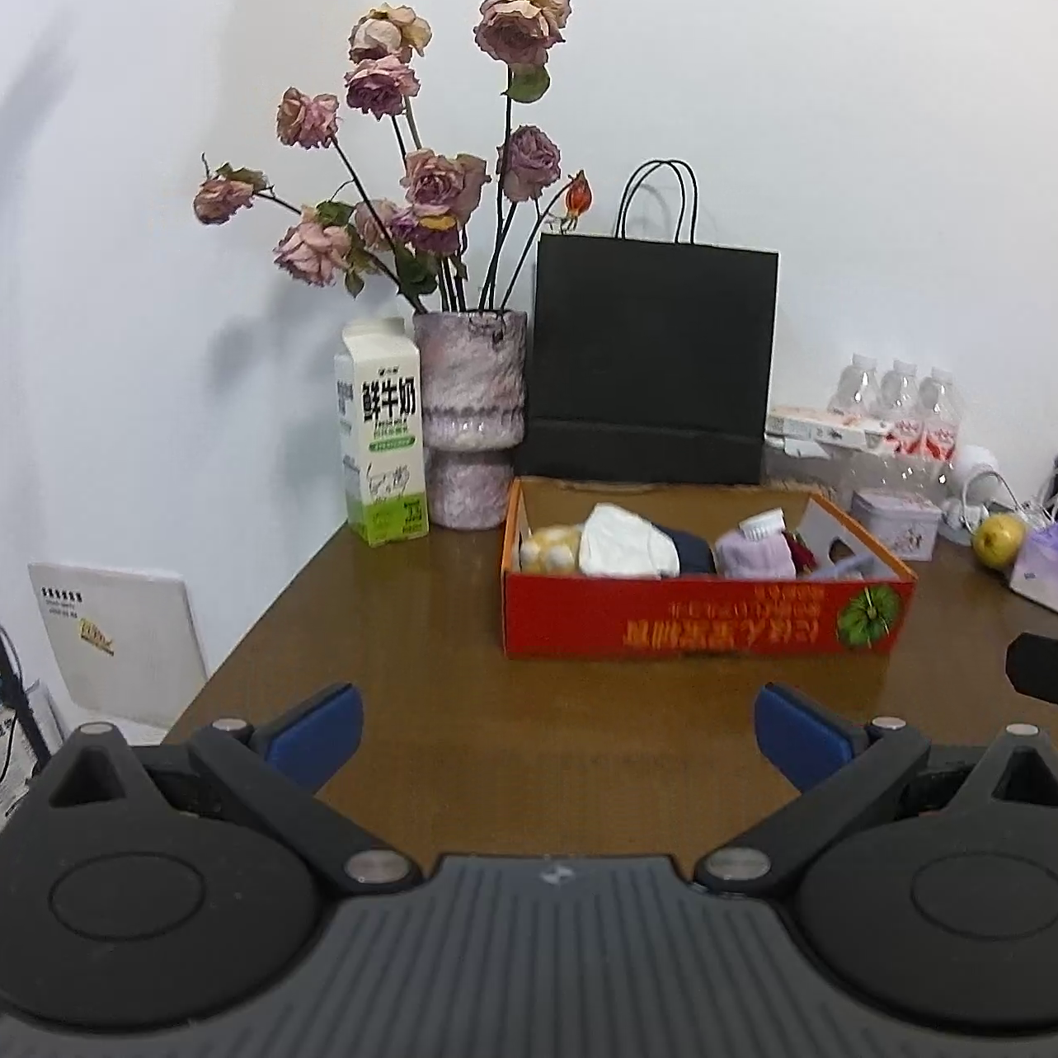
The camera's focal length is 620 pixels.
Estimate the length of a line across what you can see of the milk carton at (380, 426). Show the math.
Actual span ≈ 23.6 cm
Edge pixels: (374, 322), (387, 542)
Span in the image = √((387 - 374)² + (542 - 322)²) = 220 px
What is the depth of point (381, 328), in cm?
60.1
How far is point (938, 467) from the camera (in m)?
0.705
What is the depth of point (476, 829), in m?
0.299
